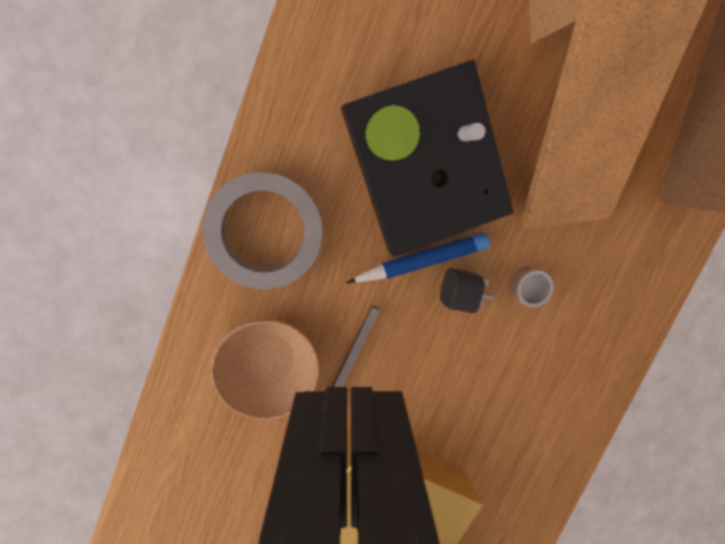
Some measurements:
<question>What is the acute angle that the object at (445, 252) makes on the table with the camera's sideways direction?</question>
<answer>16 deg.</answer>
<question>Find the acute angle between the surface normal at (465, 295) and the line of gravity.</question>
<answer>0 deg.</answer>
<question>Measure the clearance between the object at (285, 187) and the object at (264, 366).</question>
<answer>2.9 centimeters.</answer>
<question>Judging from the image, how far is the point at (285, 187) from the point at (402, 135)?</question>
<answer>11.5 centimeters.</answer>
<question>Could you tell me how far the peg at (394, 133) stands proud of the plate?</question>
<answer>1.5 centimeters.</answer>
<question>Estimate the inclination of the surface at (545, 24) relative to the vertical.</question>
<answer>0 deg.</answer>
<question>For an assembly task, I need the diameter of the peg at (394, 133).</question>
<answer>4.5 centimeters.</answer>
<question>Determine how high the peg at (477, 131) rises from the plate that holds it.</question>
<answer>3.1 centimeters.</answer>
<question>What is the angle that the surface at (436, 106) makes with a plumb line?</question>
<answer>90 deg.</answer>
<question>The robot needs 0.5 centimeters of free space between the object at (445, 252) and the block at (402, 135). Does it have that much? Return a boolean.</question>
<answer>True</answer>
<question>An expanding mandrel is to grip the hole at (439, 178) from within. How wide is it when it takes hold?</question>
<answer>1.7 centimeters.</answer>
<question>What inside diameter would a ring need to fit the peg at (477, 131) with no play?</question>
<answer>1.4 centimeters.</answer>
